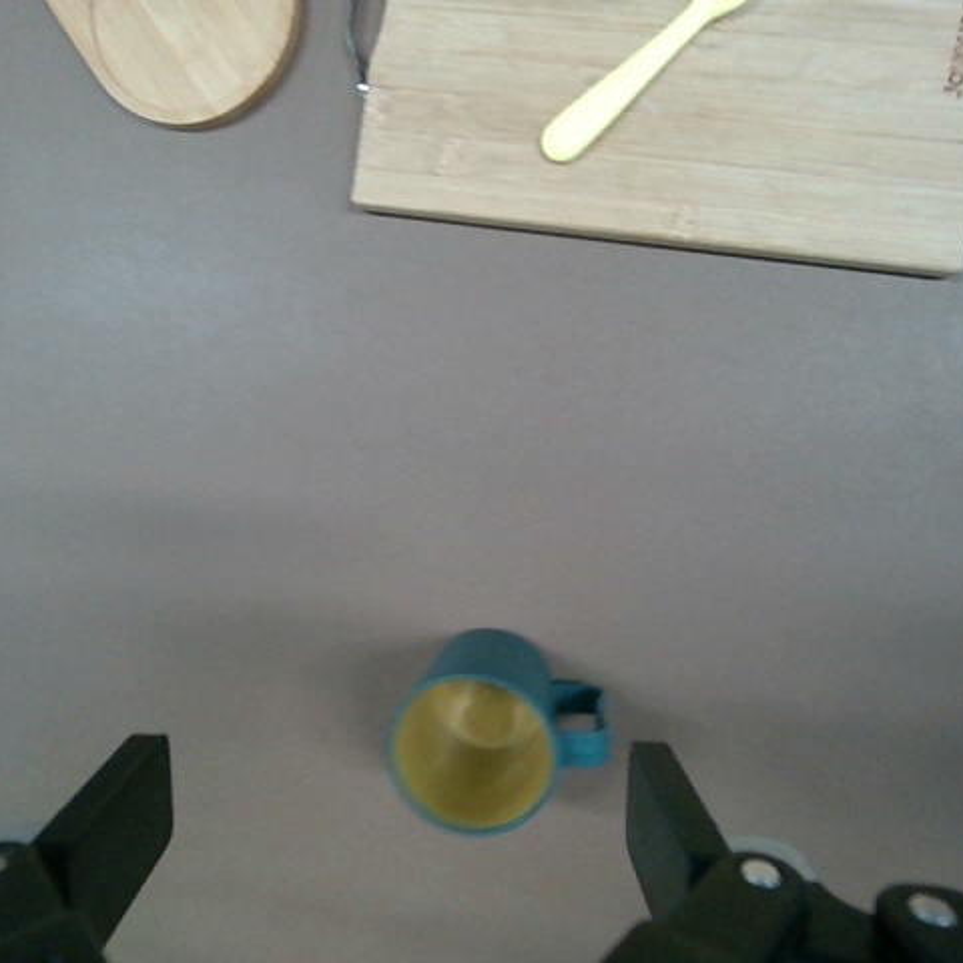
**Which way should the wooden cutting board at (819, 131) slide to get closer to the centre of the photo, right or left?
[1] left
[2] right**
1

**Rotating the image by a full turn, which half holds the wooden cutting board at (819, 131), right or left?
[1] left
[2] right**
2

**Would it be wrong to say the gripper is to the left of the teal handle in the wrist camera image?
[1] no
[2] yes**
1

